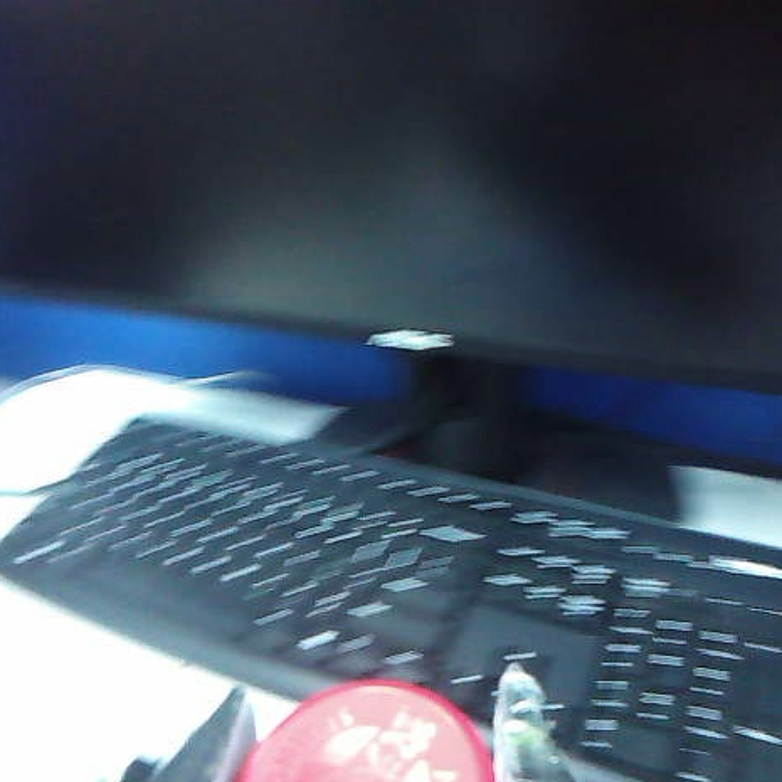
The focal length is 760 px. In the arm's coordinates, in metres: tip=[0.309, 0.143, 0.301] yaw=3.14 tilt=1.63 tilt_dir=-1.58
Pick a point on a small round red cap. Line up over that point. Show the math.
Small round red cap: at (365, 747)
Going straight down, the gripper lands at: (375, 698)
Error right in the image ≈ 0.000 m
Error up in the image ≈ -0.009 m
Image right, in the arm's axes = (cos(yaw), sin(yaw)) = (cos(3.14), sin(3.14)) = (-1.000, 0.002)
Image up, in the arm's axes = (-sin(yaw), cos(yaw)) = (-0.002, -1.000)
Move = error right * image right + error up * image up = 0.000 * (-1.000, 0.002) + (-0.009) * (-0.002, -1.000) = (0.000, 0.009) m
Goal = tip + move = (0.309, 0.143) + (0.000, 0.009) = (0.309, 0.152) m
Length of the move = sqrt(0.000^2 + 0.009^2) = 0.009 m
Lined up to begin with (within 0.02 m)? 0.009 < 0.02, so yes
